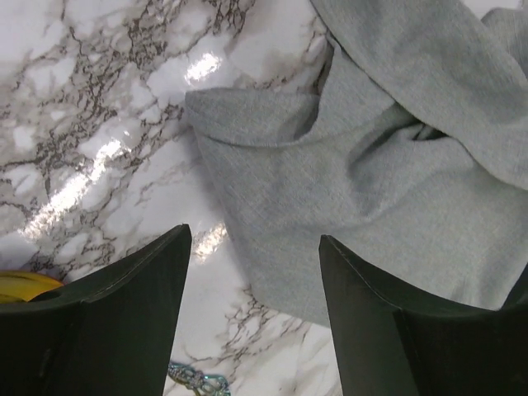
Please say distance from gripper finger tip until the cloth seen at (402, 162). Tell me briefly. The cloth seen at (402, 162) sits 14.8 cm from the gripper's fingertips.
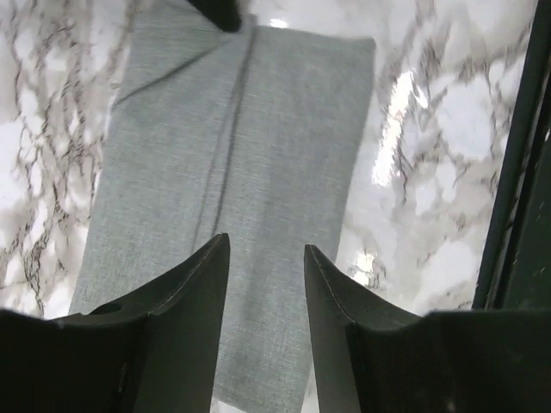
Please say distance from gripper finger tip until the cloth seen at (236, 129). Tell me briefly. The cloth seen at (236, 129) sits 11.4 cm from the gripper's fingertips.
